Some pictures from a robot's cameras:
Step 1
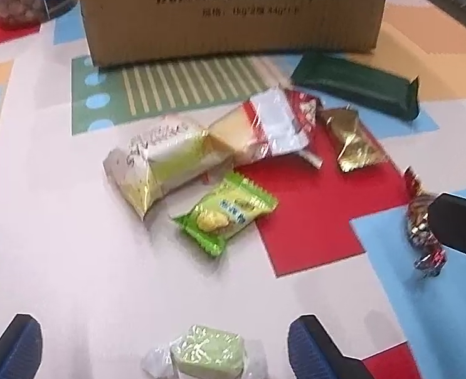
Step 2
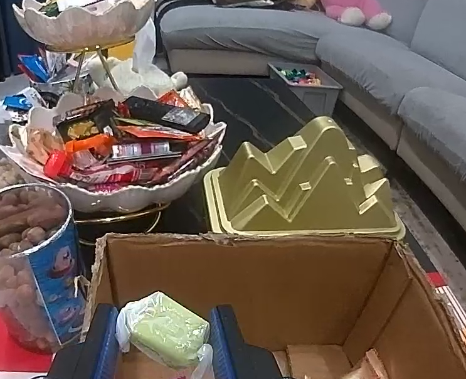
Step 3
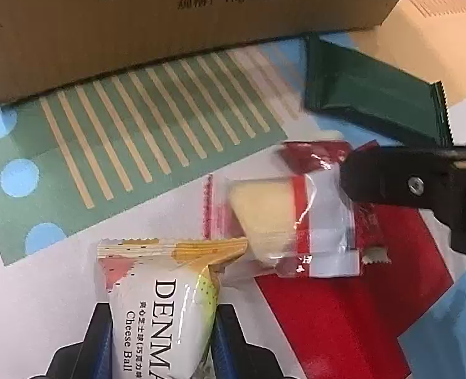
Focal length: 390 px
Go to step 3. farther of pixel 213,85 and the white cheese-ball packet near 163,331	pixel 213,85
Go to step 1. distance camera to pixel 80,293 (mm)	155
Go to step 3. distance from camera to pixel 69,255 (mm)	135
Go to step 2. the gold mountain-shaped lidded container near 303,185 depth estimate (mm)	351
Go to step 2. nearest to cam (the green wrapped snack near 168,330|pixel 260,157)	green wrapped snack near 168,330
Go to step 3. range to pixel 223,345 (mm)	94
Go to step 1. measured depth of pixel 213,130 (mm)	211
